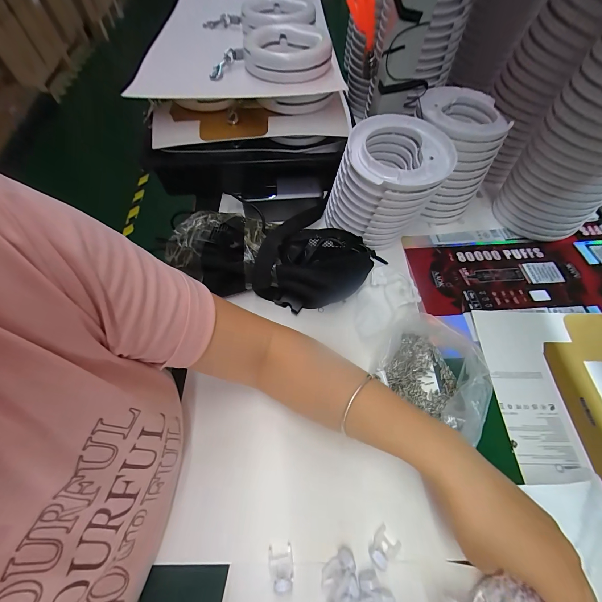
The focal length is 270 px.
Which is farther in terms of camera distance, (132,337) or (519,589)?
(519,589)

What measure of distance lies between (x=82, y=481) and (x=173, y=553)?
0.454ft

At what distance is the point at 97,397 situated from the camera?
7.27 inches

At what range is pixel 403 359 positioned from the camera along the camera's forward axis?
34.0 centimetres

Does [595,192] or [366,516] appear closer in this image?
[366,516]

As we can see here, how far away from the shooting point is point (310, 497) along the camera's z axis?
0.278 metres

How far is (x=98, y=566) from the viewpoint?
193 mm

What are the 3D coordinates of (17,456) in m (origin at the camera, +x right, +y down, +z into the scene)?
(-0.158, 0.087, 0.153)

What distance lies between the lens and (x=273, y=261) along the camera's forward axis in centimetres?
35.8

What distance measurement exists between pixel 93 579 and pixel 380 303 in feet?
1.186

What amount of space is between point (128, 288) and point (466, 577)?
1.235ft

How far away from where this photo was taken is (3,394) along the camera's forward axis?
146mm

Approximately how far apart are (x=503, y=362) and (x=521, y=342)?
0.044 meters

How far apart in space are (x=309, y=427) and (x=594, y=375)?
372 millimetres

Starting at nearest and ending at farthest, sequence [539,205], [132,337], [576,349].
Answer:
1. [132,337]
2. [576,349]
3. [539,205]

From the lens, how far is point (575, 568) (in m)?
0.187

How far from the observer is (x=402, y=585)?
0.800ft

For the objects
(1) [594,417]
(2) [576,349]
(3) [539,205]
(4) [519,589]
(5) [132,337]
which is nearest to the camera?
(5) [132,337]

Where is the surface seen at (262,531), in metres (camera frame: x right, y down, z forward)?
(-0.037, 0.222, 0.263)

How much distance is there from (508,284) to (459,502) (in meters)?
0.337

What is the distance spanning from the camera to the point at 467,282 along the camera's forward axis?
42.0 centimetres

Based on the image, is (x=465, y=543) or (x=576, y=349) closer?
(x=465, y=543)

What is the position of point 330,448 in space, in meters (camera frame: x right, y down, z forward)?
(0.031, 0.158, 0.293)
